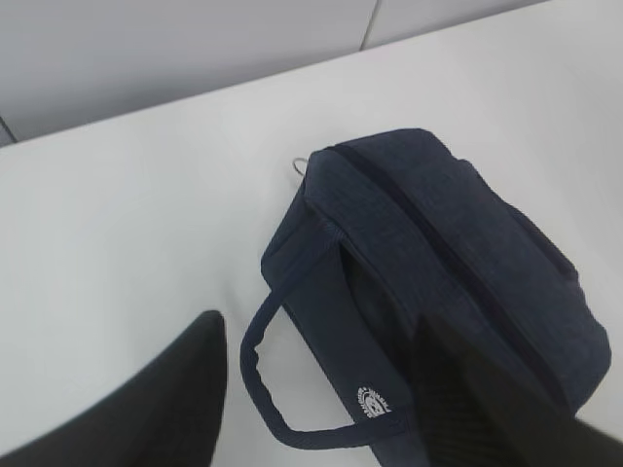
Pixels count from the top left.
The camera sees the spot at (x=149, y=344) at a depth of 0.401 metres.
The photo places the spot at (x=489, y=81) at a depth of 0.603 metres.
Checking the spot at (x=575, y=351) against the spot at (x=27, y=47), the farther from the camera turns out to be the spot at (x=27, y=47).
